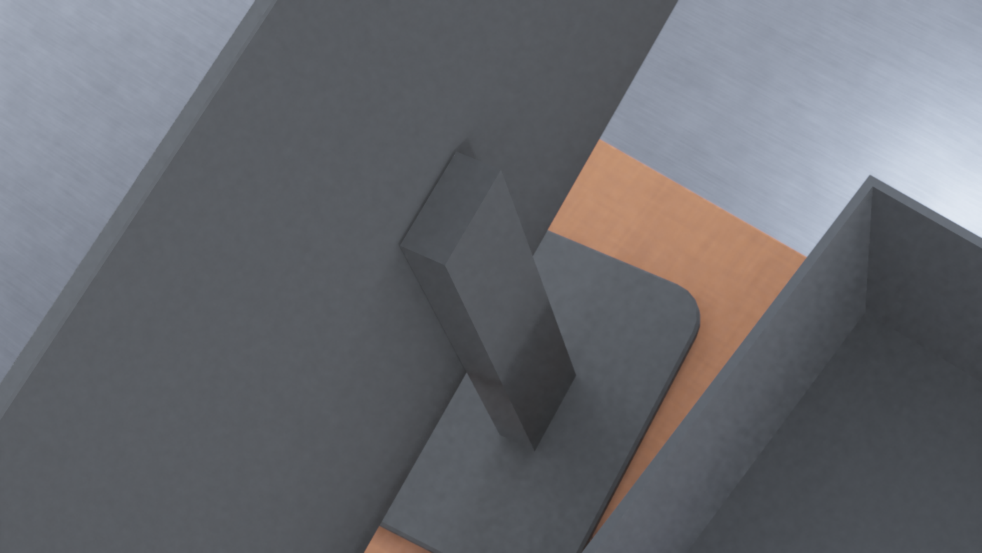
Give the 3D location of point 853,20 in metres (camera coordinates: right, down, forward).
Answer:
(0.427, -0.301, 1.940)

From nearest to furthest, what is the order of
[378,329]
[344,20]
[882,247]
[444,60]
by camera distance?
1. [344,20]
2. [444,60]
3. [378,329]
4. [882,247]

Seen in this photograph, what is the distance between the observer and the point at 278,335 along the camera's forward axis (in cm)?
70.4

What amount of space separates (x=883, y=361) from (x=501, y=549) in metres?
0.258

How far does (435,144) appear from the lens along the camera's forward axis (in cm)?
77.2

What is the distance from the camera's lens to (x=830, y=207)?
184.5cm

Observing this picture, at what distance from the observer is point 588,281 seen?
105.0 cm

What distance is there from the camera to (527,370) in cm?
93.5

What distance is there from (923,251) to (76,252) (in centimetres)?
133.2

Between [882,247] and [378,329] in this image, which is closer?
[378,329]

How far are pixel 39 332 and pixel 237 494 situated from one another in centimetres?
19.1

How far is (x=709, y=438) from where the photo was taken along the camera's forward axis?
2.863 feet

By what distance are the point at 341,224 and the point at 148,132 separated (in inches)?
54.89

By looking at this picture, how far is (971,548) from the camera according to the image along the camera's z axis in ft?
3.097

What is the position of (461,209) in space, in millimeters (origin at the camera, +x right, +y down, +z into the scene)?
(-14, -32, 779)

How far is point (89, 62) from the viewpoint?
6.946ft

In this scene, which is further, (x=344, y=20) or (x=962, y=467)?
(x=962, y=467)

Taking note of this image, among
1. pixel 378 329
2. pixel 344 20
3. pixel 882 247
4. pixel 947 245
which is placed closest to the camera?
pixel 344 20

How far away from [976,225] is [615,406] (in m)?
0.925

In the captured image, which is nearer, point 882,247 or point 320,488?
point 320,488

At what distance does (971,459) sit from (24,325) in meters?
1.310

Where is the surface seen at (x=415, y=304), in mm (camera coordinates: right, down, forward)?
(-38, 14, 825)

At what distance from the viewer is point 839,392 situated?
997 mm
